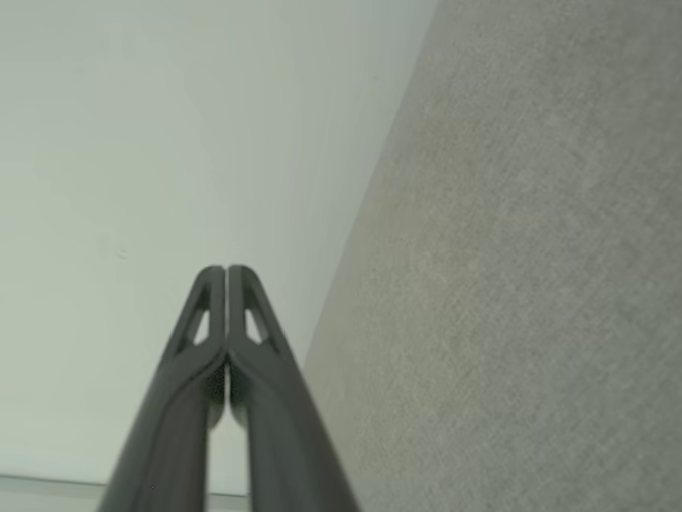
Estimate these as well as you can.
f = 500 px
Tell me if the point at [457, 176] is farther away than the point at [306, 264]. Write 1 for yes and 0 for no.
0
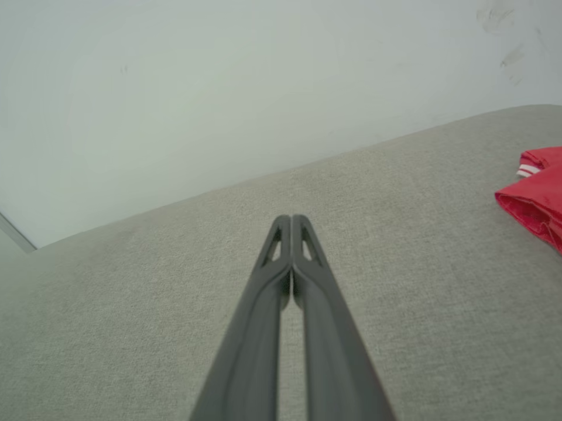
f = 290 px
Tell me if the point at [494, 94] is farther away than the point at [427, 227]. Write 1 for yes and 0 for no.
1
